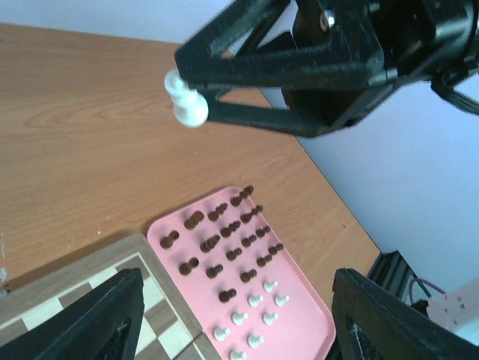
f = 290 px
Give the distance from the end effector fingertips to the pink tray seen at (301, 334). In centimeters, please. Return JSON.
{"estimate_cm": 42.7}

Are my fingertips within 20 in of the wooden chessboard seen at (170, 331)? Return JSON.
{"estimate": true}

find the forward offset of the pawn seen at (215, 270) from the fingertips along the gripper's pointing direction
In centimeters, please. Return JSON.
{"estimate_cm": 24.6}

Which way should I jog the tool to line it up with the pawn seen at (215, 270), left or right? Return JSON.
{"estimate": "left"}

